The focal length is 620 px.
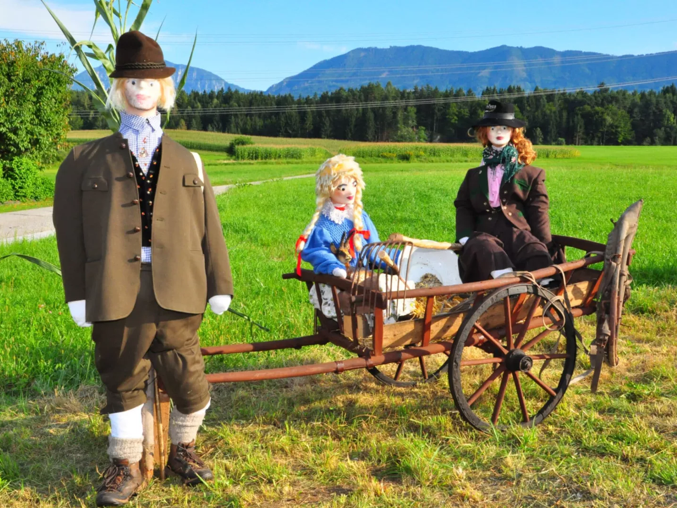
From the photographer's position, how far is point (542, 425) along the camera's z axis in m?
3.65

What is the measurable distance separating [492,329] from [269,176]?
31114 mm

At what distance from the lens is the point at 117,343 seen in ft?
8.92

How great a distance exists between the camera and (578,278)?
4148mm

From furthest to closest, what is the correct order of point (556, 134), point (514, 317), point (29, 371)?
point (556, 134)
point (29, 371)
point (514, 317)

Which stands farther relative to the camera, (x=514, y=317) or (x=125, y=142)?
(x=514, y=317)

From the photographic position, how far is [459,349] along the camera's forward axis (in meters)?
3.25

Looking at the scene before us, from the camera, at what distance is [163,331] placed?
109 inches

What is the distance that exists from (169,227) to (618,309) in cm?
264

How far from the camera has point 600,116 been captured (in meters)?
77.0

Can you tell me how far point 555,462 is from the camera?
3.20m

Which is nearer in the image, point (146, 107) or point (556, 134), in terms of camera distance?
point (146, 107)

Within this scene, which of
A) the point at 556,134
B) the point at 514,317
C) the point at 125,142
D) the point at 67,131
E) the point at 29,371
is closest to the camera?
the point at 125,142

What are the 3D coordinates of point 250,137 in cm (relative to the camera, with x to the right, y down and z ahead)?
(-935, -1240, 6609)

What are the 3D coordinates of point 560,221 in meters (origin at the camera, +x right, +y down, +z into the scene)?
(4.41, -0.66, 12.47)

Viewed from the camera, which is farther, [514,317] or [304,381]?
[304,381]

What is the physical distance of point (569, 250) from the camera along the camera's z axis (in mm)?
8647

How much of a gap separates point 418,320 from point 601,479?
45.1 inches

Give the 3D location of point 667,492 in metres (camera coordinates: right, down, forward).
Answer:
(1.52, 1.10, 2.90)

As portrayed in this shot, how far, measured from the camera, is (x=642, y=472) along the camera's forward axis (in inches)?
121

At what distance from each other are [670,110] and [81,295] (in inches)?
3512

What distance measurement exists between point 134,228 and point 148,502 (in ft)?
4.26

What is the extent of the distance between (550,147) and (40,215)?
2003 inches
